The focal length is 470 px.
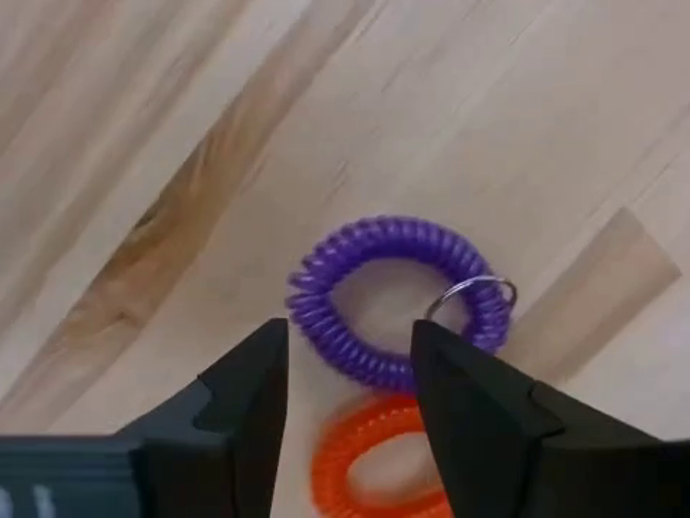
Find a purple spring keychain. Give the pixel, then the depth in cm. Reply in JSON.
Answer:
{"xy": [327, 288], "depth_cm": 11.2}

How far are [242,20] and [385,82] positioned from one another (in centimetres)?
3.6

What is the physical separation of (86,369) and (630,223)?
0.155 m

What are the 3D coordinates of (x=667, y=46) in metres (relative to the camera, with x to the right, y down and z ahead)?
(0.085, -0.056, 0.129)

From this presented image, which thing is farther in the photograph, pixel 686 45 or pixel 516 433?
pixel 686 45

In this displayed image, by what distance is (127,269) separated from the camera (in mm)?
109

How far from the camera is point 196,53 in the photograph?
10.1 cm

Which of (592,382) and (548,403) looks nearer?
(548,403)

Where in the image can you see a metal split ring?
(472, 294)

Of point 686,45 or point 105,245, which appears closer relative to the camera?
point 105,245

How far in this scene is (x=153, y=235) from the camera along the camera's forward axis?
0.355ft

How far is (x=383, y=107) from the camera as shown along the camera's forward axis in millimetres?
114

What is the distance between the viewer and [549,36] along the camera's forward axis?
0.120 m

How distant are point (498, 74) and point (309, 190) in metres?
0.056

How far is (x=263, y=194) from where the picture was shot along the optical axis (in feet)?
0.368

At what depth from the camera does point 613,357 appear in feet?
0.500

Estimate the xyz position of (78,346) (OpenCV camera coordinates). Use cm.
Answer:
(-6.6, 2.1, 11.0)

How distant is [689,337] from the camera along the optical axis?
0.519ft

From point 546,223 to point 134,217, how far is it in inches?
4.30
